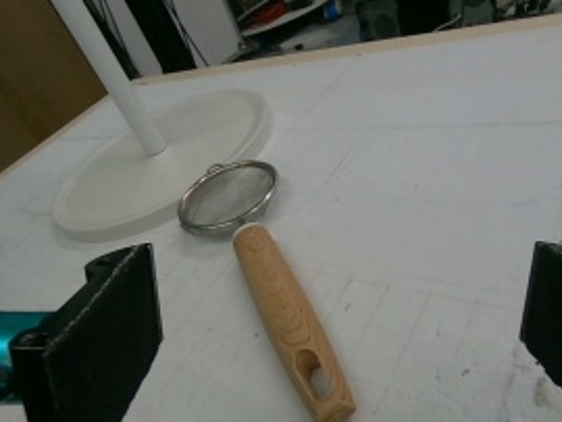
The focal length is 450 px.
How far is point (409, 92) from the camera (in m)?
0.336
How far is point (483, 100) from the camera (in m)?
0.290
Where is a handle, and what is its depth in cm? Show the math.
Pixel: (292, 323)
Edges: (270, 336), (313, 314)
Span in pixels = sqrt((313 - 270)^2 + (336 - 314)^2) = 48 px
Actual span: about 2.0 cm
Depth = focal length * actual span / span in pixels = 450 * 2.0 / 48 = 18.8 cm
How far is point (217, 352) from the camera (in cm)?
21.4
